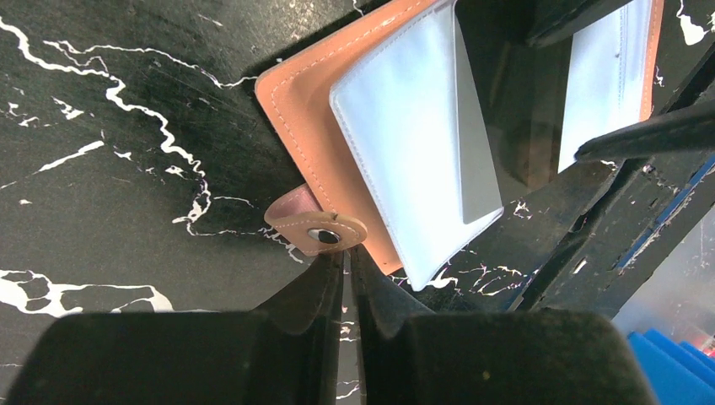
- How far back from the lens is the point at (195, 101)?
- 4.1 inches, roughly.
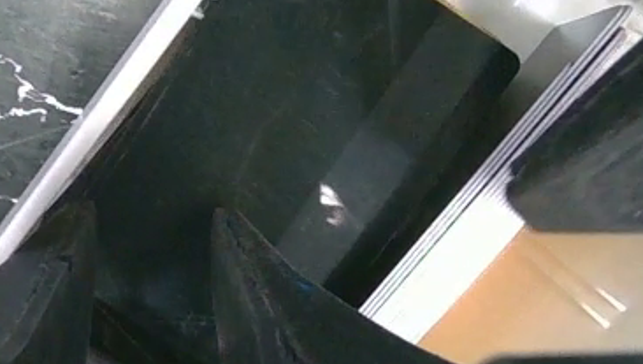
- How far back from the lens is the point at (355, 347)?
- 3.2 inches, roughly.
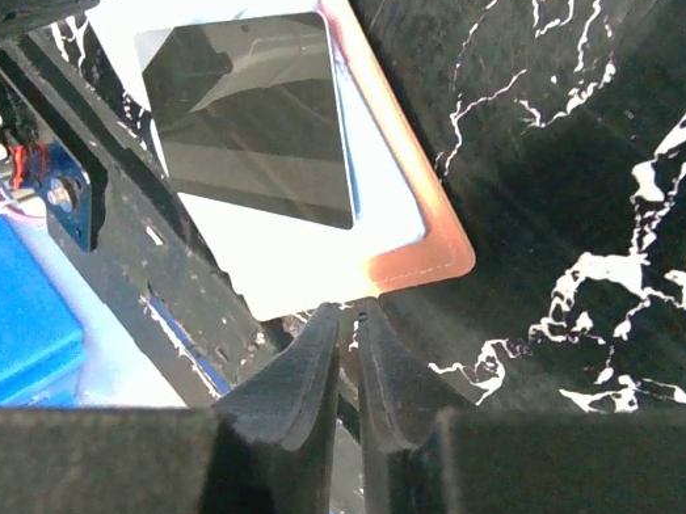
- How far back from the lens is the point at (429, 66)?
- 4.9 inches, roughly.
